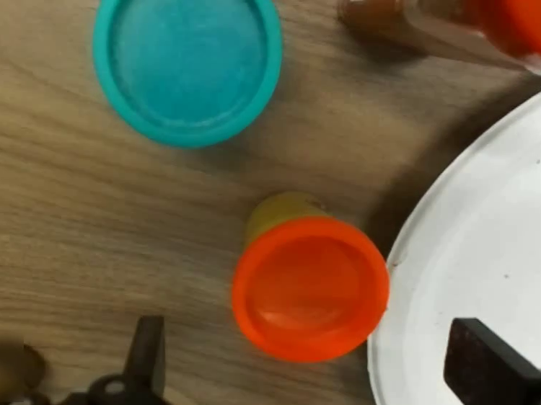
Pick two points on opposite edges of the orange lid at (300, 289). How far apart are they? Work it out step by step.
Real size ≈ 4.8 cm
Edge pixels: (261, 350), (345, 222)
Size in pixels = √((345 - 261)² + (350 - 222)²) = 153 px
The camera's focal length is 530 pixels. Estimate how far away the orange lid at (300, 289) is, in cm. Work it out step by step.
Depth = focal length · real size / size in pixels = 530 · 4.8 / 153 = 16.6 cm
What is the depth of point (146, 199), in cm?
21.5
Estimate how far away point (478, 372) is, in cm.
14.1
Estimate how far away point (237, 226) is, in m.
0.219
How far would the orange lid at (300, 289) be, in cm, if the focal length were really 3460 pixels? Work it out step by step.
Depth = focal length · real size / size in pixels = 3460 · 4.8 / 153 = 108.5 cm
